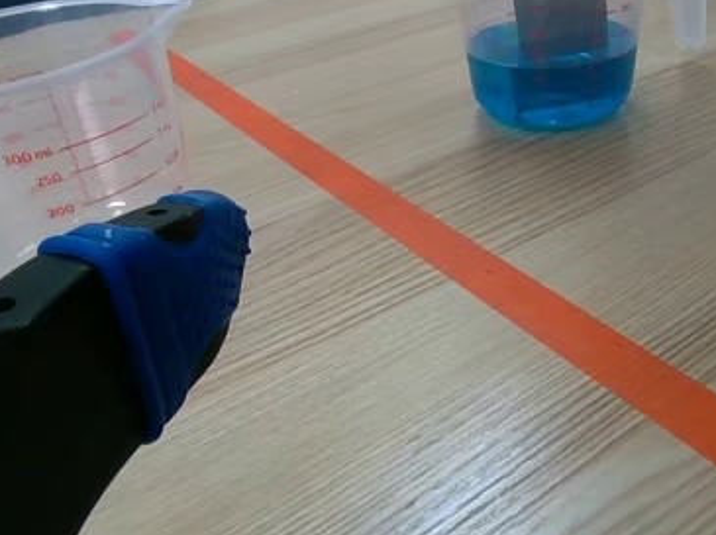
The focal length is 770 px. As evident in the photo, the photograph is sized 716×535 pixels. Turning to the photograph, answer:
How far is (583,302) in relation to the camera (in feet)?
0.775

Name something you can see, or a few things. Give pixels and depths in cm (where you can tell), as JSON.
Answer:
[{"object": "beaker", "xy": [558, 10]}, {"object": "cup", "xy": [34, 118], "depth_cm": 21.7}]

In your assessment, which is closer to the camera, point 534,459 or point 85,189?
point 534,459

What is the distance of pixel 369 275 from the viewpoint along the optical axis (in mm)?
267

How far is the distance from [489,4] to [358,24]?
22.2 cm

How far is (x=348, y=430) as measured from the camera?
20.7 centimetres

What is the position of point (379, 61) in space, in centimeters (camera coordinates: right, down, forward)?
(1.3, -12.1, 45.2)

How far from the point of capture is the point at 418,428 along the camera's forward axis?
0.204 metres

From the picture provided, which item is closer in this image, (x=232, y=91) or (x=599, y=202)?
(x=599, y=202)

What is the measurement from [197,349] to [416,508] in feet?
0.296

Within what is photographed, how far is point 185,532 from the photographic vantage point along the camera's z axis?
18.9cm

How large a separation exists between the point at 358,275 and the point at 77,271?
180 millimetres

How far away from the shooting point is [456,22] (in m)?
0.502

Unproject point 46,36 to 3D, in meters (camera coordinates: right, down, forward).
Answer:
(-0.106, -0.080, 0.277)

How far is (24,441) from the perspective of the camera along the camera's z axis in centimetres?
8.4

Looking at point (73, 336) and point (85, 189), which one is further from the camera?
point (85, 189)

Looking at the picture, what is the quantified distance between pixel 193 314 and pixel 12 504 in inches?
1.33

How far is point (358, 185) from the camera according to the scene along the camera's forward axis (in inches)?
12.73
